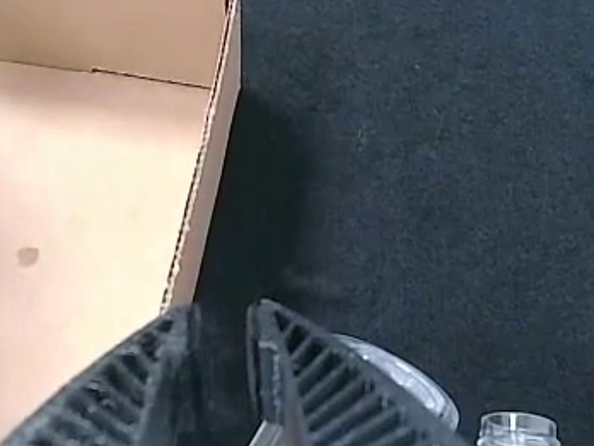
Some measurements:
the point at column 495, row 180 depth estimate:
24.7 centimeters
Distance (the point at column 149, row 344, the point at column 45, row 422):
2.4 centimeters
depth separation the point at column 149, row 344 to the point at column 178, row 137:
12.1 centimeters
